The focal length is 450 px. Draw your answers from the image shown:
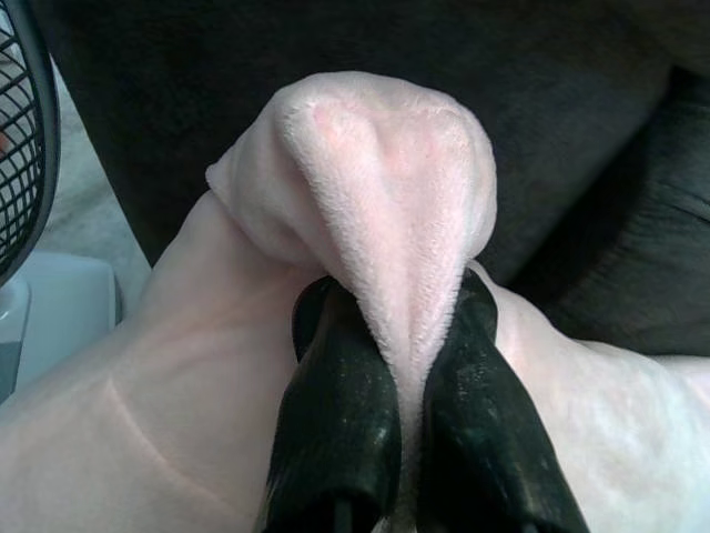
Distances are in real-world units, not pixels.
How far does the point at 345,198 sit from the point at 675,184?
0.564ft

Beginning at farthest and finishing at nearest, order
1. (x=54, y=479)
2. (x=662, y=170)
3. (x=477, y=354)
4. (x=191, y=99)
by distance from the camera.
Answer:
1. (x=662, y=170)
2. (x=191, y=99)
3. (x=54, y=479)
4. (x=477, y=354)

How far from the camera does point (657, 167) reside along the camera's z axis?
18.4 centimetres

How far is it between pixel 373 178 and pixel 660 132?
0.167 metres

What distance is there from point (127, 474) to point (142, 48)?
11.5 centimetres

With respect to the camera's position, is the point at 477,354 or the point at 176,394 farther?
the point at 176,394

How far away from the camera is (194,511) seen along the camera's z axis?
0.100 m

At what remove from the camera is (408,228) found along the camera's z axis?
7.0 cm

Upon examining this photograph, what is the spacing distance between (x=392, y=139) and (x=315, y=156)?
0.015 meters

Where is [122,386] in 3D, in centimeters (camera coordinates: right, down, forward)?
(-6.0, 3.1, 11.3)

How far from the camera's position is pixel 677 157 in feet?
0.589

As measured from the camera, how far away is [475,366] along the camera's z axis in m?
0.061

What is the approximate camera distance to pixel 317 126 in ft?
0.238

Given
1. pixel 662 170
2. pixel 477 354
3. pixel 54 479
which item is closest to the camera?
pixel 477 354

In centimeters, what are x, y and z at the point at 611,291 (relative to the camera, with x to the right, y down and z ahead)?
(12.0, 1.3, 21.6)

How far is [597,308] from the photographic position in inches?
8.88

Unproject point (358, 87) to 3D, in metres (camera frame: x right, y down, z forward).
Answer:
(0.000, -0.033, 0.083)

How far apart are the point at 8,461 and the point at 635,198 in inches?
9.07

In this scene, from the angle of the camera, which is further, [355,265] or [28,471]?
[28,471]

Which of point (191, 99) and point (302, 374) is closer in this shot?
point (302, 374)

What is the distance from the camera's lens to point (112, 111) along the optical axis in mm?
151

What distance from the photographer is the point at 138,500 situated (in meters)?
0.103
